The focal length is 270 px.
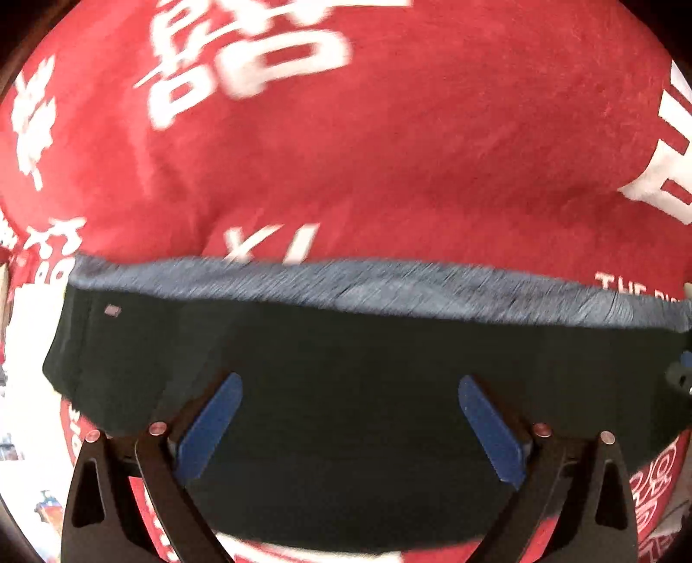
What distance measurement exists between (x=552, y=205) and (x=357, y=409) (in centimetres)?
20.3

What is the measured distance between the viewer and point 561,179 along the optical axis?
0.414 ft

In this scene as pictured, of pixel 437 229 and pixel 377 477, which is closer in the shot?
pixel 377 477

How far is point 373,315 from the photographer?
0.168m

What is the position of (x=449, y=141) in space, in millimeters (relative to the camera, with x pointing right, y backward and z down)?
(58, -128, -89)

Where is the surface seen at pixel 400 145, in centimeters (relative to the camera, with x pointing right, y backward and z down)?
(3.1, -13.9, -8.9)

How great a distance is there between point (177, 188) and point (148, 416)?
0.666 ft

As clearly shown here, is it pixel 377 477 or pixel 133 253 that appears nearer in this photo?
pixel 377 477

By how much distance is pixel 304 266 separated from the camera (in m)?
0.179

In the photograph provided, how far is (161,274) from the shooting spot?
0.611ft

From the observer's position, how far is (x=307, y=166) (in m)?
0.167

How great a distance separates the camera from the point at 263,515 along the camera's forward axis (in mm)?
128

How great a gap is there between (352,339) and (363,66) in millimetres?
156

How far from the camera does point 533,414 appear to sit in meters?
0.128

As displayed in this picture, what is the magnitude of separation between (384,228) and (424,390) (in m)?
0.118

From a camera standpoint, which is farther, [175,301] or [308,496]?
[175,301]

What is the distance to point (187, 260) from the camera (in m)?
0.190

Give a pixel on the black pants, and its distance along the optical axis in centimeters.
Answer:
(346, 389), 15.6 centimeters

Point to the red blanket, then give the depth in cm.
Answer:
(389, 151), 14.5 cm
